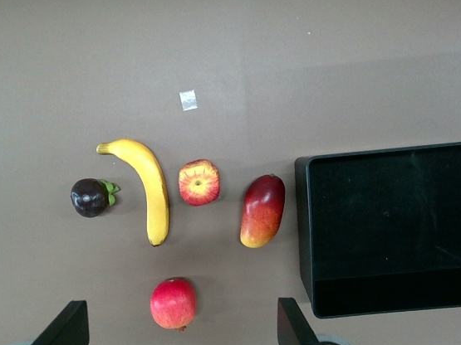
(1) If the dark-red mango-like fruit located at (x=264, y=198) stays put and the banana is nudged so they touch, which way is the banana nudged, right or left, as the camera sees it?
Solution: right
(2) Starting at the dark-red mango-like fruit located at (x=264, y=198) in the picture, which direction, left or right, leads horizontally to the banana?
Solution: left
